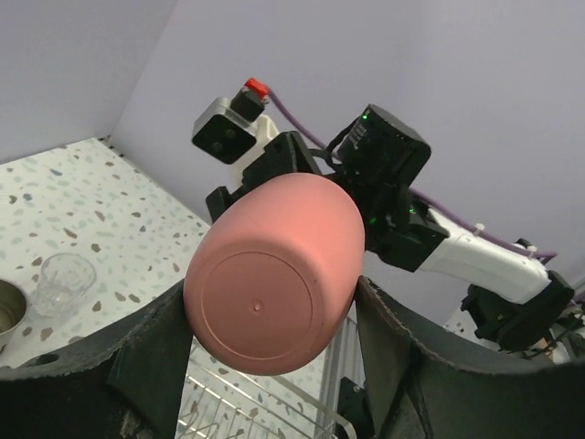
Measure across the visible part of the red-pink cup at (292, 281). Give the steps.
Real span ≈ 5.4 cm
Edge pixels: (209, 231), (346, 314)
Apparent span = sqrt((346 - 209)^2 + (314 - 231)^2) = 160 px
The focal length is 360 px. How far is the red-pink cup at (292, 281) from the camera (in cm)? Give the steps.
Distance = focal length * real span / apparent span = 360 * 5.4 / 160 = 12.2 cm
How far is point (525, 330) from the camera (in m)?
0.46
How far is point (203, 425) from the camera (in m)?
0.51
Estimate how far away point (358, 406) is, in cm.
69.9
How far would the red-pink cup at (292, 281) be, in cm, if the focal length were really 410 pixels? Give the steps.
Distance = focal length * real span / apparent span = 410 * 5.4 / 160 = 13.8 cm
